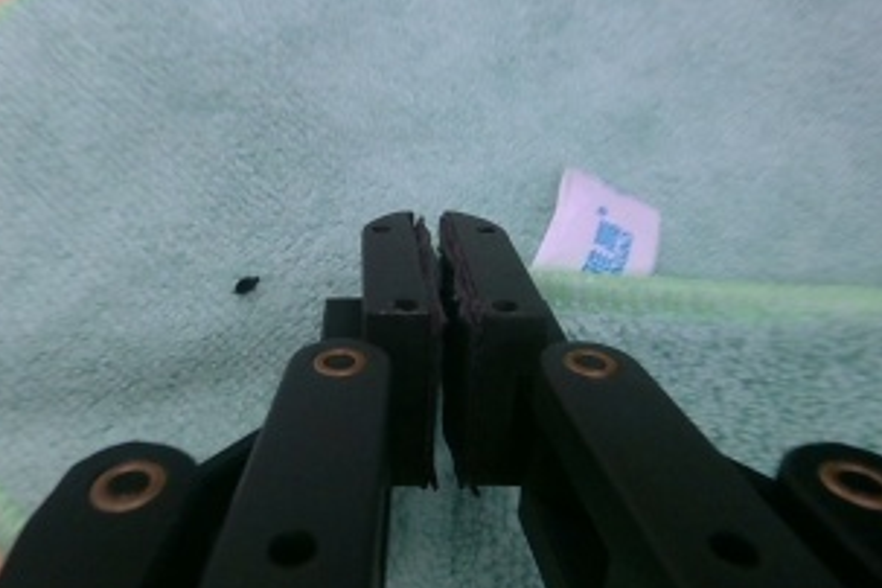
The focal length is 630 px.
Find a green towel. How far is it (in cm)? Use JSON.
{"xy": [243, 88], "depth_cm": 13.8}
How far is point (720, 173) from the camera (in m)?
0.133
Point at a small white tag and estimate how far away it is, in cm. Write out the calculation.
Pixel: (604, 228)
Endpoints: (555, 218), (657, 252)
Span in pixels = √((657 - 555)² + (252 - 218)²) = 108 px
Real span ≈ 2.2 cm
Depth = focal length · real span / span in pixels = 630 · 2.2 / 108 = 12.8 cm
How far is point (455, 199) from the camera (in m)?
0.130
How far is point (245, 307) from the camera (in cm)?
12.0
